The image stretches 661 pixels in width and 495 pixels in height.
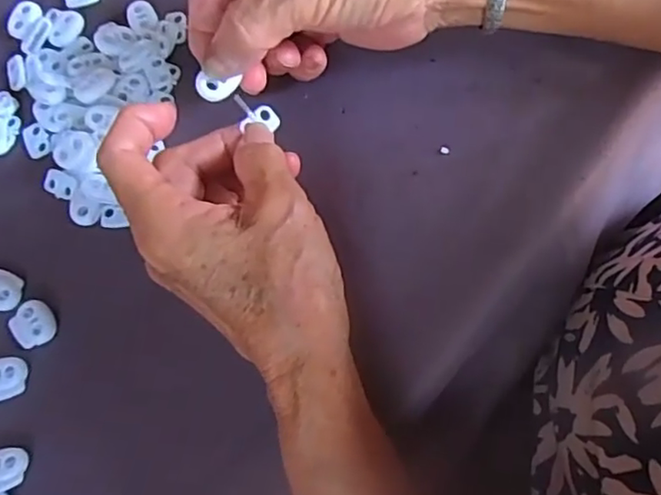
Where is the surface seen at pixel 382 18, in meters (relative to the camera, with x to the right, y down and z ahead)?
(0.024, -0.102, 0.267)

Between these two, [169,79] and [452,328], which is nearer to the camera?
[452,328]

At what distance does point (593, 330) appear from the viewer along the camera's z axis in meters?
0.30

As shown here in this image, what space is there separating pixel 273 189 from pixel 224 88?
0.07 metres

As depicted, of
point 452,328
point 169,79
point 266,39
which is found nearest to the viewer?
point 266,39

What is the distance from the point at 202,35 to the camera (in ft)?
0.93

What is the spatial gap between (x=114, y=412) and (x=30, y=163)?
14.1cm

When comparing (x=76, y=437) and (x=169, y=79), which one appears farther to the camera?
(x=169, y=79)

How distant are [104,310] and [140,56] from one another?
13.8cm

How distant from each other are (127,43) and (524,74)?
0.706 feet

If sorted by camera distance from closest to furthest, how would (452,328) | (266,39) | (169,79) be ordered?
1. (266,39)
2. (452,328)
3. (169,79)

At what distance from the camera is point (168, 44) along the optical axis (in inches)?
13.64

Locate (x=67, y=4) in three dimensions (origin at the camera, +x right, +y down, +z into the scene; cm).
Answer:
(-14.6, -13.8, 36.6)

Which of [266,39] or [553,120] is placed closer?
[266,39]

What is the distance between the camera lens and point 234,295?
0.779ft

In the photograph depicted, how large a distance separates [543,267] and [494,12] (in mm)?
128

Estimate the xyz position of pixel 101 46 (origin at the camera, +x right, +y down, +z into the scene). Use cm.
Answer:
(-12.0, -10.9, 34.4)

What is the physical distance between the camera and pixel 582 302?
1.050 ft

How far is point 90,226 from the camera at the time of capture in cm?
32.7

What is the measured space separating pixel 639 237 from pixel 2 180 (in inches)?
13.92

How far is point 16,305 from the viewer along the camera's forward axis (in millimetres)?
319

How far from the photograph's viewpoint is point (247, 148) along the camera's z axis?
10.58 inches

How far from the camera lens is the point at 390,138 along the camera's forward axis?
12.27 inches
